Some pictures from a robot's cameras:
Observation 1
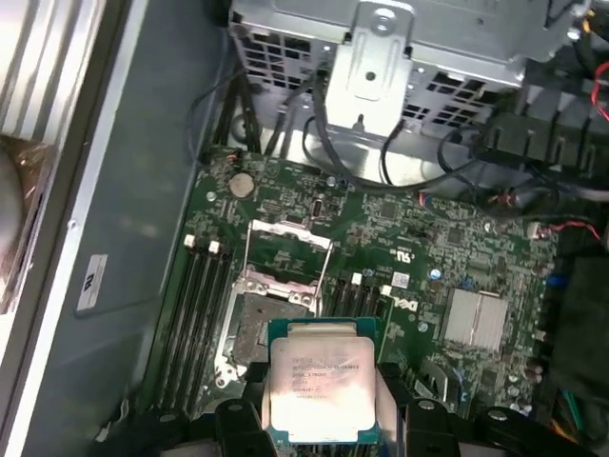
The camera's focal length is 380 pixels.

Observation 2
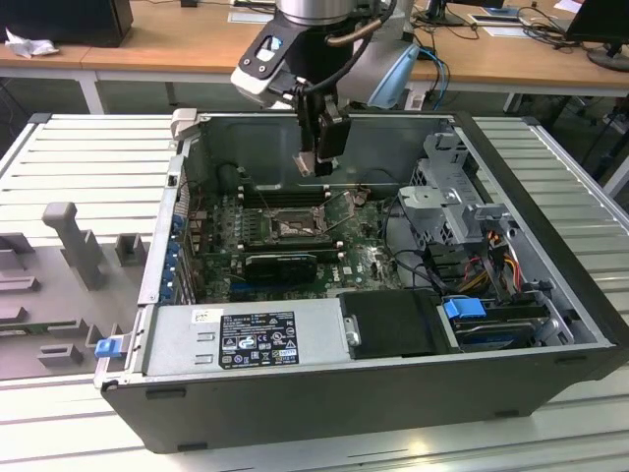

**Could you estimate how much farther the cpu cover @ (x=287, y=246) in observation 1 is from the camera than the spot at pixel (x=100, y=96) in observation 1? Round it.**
That's about 6 inches.

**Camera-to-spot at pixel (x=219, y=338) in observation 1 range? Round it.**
12 inches or so.

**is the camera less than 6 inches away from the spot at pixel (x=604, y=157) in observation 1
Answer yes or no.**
No.

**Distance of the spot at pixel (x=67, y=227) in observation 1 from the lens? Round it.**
Roughly 7 inches from the viewpoint.

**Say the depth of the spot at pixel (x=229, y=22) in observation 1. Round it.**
Roughly 10 inches from the viewpoint.

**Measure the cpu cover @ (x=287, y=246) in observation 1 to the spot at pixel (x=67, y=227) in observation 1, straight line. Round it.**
roughly 7 inches

